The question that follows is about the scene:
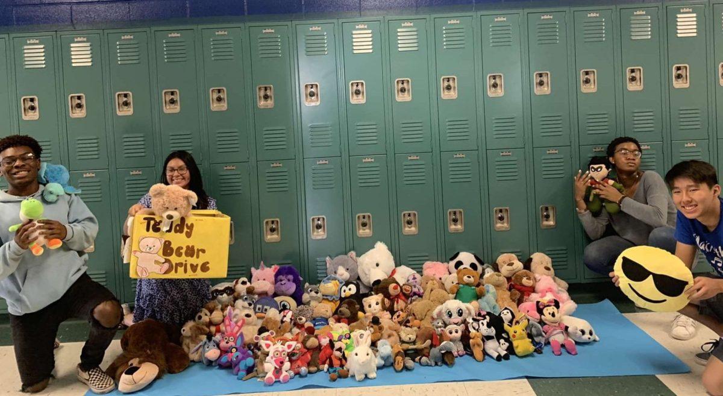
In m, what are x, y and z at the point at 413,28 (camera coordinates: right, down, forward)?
(0.43, -1.40, 3.99)

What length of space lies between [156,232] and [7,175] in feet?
2.80

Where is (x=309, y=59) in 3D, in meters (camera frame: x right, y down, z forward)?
(-0.43, -1.15, 4.01)

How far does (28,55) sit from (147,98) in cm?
101

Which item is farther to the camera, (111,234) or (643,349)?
(111,234)

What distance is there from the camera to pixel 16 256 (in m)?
2.55

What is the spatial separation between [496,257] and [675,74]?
2116 mm

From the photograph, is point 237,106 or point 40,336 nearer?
point 40,336

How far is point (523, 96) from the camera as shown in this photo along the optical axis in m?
4.03

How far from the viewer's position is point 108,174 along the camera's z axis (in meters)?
3.99

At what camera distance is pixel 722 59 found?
13.1 ft

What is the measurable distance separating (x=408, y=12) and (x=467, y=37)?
537mm

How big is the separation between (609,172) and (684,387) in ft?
6.07

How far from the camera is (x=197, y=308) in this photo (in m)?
3.25

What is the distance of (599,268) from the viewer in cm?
380

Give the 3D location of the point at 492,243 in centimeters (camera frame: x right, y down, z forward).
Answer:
(110, 39, 407)

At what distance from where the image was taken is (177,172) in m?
3.38

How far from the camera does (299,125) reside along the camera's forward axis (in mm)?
4020

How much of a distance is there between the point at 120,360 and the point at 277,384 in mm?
954

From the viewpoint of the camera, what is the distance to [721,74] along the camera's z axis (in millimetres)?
4020

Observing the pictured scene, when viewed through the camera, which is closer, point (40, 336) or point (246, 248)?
point (40, 336)

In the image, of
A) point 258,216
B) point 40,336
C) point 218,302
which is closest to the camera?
point 40,336

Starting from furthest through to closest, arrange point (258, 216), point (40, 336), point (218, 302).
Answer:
point (258, 216) > point (218, 302) > point (40, 336)
